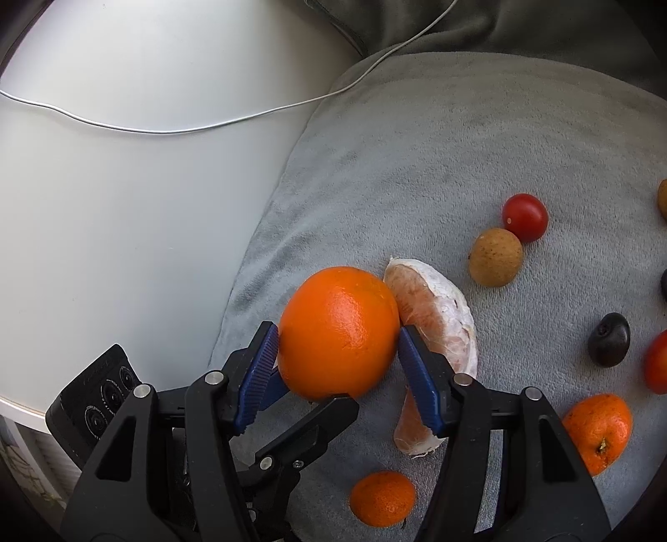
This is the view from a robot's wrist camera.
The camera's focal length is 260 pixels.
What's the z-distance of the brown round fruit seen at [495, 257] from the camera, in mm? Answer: About 100 mm from the camera.
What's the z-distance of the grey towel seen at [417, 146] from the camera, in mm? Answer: About 163 mm from the camera.
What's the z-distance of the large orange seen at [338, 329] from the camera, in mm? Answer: About 107 mm from the camera.
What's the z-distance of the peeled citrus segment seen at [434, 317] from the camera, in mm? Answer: About 111 mm from the camera.
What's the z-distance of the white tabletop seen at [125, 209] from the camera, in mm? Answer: About 173 mm from the camera.
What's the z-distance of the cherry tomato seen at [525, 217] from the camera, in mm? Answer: About 96 mm from the camera.
